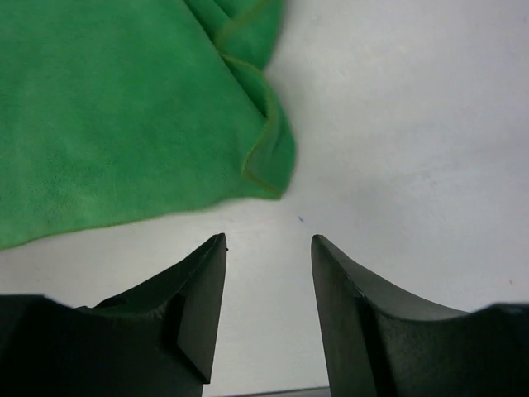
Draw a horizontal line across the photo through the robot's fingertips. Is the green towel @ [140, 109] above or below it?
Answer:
Above
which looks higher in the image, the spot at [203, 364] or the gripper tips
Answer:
The gripper tips
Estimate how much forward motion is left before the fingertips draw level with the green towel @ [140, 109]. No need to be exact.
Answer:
12 cm
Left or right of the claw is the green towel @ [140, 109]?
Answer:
Left
